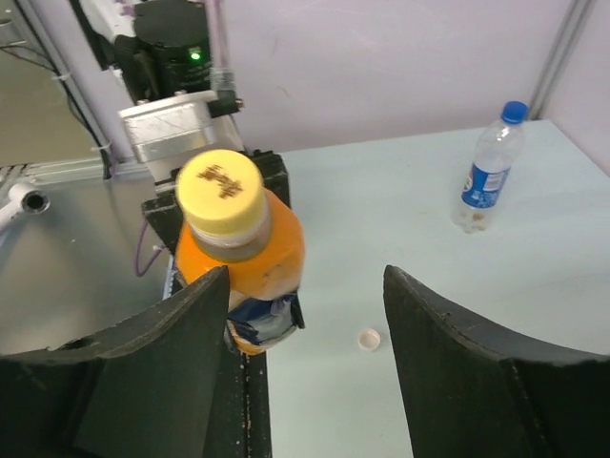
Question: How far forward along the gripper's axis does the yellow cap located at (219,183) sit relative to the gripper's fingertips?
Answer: 1.1 cm

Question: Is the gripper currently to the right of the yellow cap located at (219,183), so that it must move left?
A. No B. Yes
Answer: B

